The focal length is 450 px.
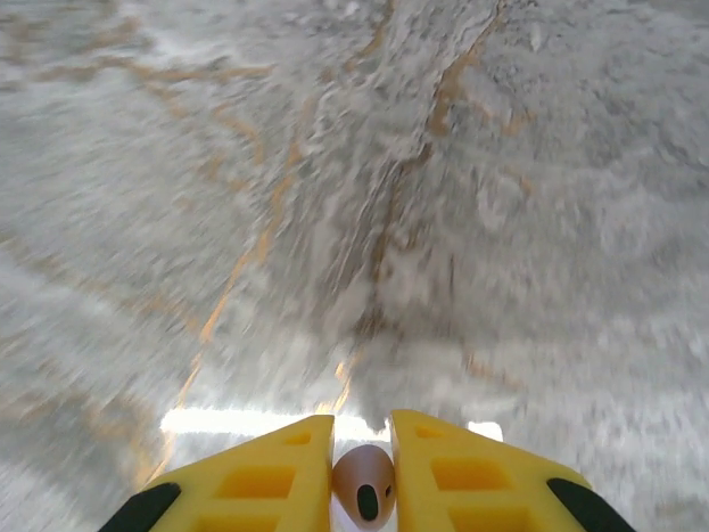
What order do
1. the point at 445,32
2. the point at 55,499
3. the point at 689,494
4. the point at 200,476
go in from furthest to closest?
the point at 55,499
the point at 689,494
the point at 445,32
the point at 200,476

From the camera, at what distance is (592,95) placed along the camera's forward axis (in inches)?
3.61

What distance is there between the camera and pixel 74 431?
0.421 feet

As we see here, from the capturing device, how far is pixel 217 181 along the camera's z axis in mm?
104

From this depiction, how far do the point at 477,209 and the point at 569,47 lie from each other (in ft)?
0.12

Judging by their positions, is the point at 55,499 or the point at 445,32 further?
the point at 55,499

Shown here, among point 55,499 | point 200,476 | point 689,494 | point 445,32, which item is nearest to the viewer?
point 200,476

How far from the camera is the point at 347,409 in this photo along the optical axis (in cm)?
11.8

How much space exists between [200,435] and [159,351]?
0.03m

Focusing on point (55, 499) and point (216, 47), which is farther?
point (55, 499)

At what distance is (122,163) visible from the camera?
10.5cm

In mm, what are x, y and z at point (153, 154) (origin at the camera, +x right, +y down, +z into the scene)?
(-47, -26, 103)

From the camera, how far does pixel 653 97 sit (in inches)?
3.57

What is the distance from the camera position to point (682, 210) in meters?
0.10

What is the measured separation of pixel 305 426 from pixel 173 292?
52 millimetres

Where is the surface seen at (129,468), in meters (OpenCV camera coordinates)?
(-0.066, 0.060, 0.130)

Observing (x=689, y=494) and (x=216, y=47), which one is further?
(x=689, y=494)

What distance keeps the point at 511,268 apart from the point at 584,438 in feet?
0.17

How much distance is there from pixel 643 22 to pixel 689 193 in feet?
0.12

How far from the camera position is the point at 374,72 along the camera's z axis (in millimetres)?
94

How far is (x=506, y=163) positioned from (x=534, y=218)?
14 mm

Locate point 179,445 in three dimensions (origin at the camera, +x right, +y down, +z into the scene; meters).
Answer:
(-0.050, 0.051, 0.126)

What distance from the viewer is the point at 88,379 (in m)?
0.12
